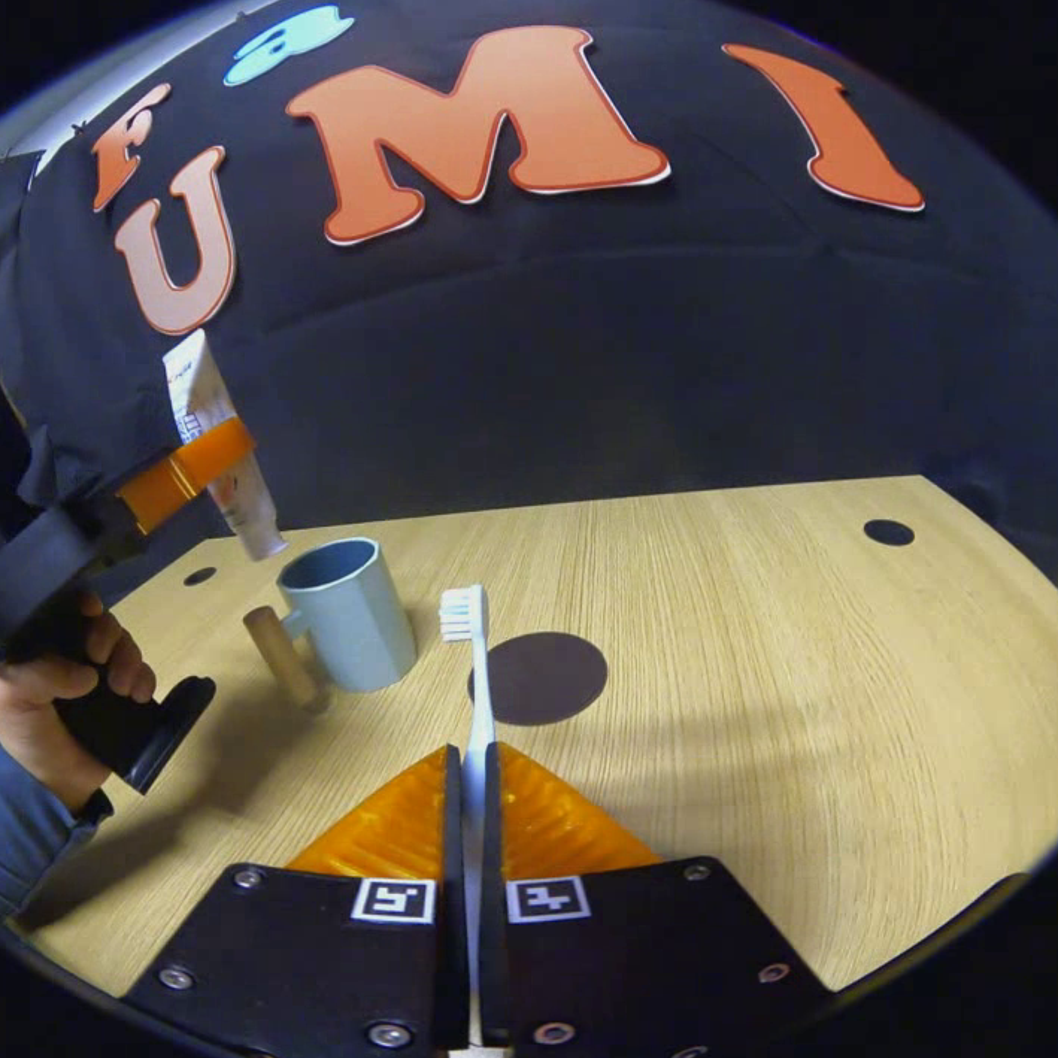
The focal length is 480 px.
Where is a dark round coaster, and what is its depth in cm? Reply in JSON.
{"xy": [543, 676], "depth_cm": 29.8}
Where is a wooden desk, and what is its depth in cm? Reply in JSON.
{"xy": [773, 666], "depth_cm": 24.9}
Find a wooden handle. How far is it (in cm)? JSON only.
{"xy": [281, 655], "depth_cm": 28.2}
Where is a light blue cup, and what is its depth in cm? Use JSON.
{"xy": [348, 614], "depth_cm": 29.4}
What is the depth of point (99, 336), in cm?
54.6
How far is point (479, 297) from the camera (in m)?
0.41
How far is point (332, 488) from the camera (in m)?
0.61
